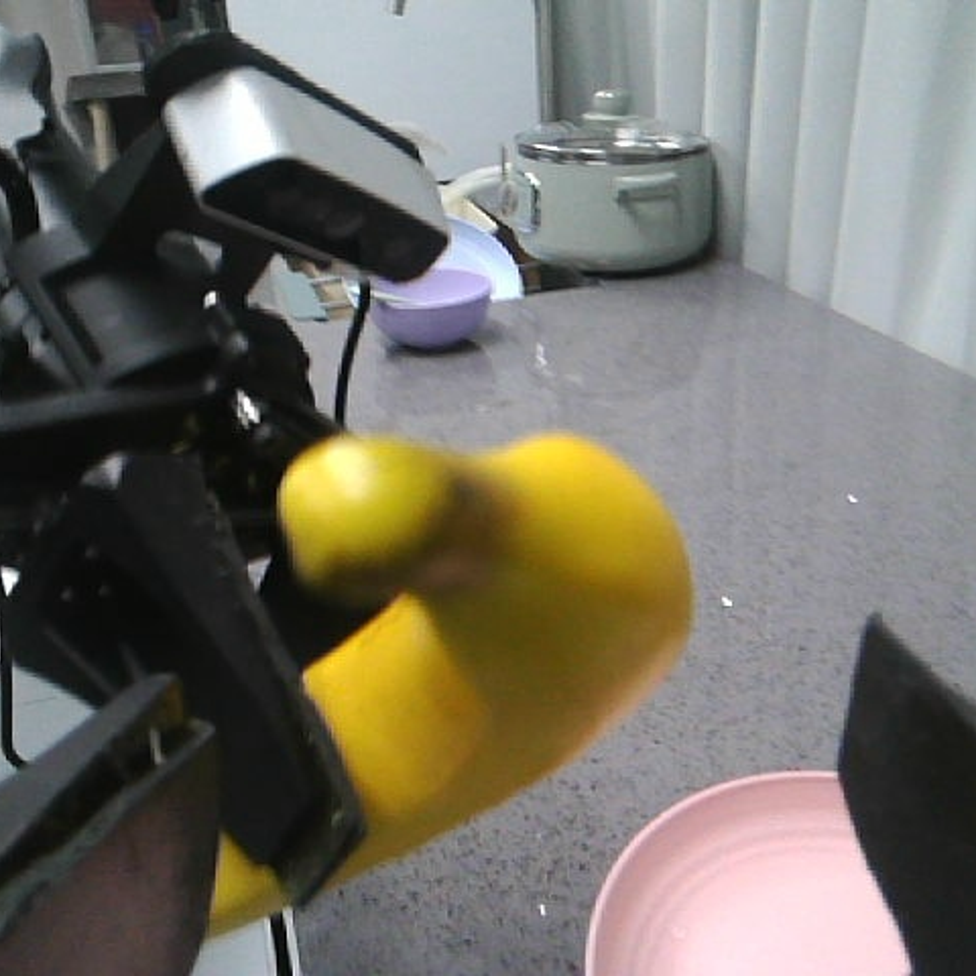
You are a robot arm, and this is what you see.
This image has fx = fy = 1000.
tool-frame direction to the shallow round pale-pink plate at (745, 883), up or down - Down.
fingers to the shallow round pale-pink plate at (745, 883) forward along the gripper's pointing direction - 22 cm.
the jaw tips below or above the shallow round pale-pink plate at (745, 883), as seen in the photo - Above.
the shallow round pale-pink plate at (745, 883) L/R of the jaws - Right.
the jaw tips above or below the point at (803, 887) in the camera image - Above.
